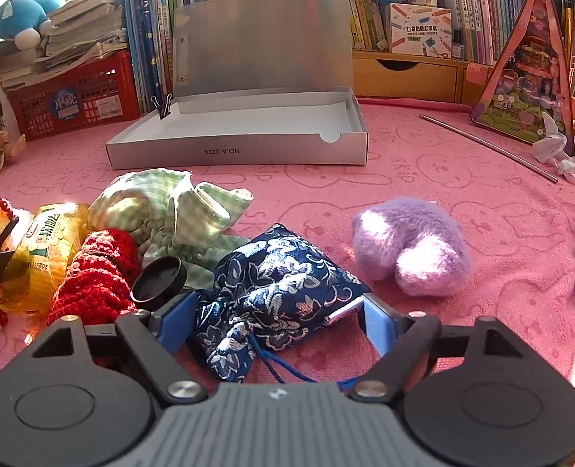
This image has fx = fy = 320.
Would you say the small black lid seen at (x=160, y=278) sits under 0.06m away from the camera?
No.
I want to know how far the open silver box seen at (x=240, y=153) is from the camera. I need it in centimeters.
31.9cm.
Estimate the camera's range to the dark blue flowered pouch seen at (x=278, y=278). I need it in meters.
0.152m.
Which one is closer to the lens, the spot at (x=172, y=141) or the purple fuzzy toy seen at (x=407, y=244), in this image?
The purple fuzzy toy seen at (x=407, y=244).
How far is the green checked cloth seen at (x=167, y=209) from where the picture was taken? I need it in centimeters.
18.5cm.
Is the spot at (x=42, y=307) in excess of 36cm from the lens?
No.
